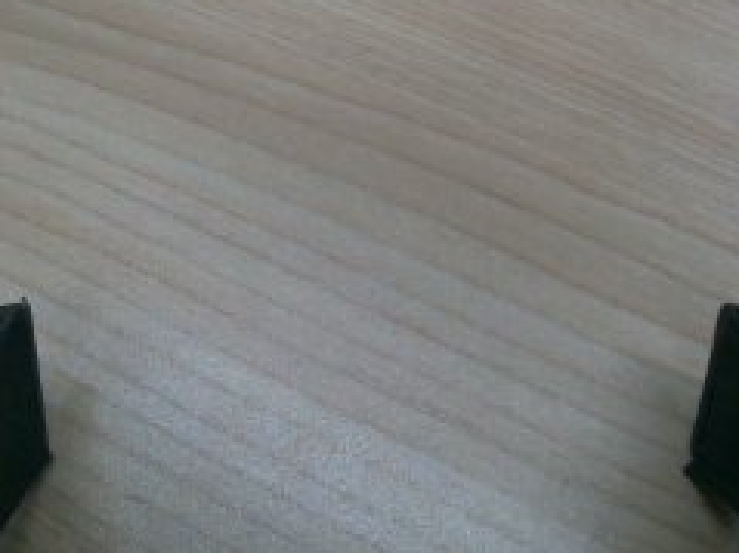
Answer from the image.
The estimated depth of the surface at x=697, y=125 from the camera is 12.8 cm.
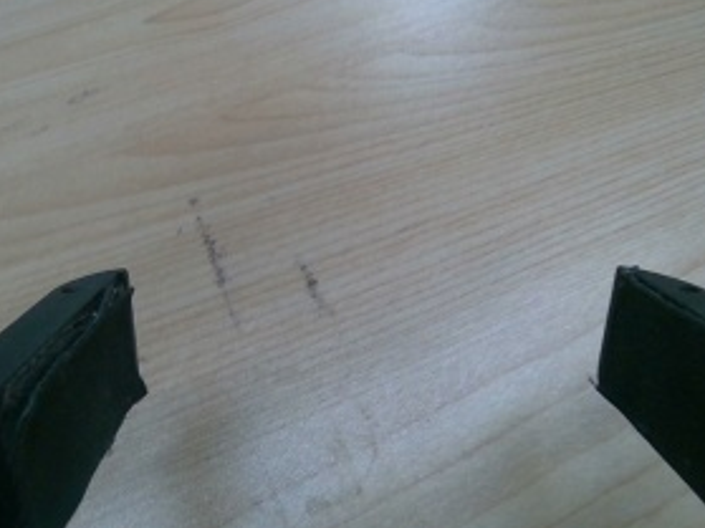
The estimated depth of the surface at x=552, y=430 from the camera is 12.5 cm.
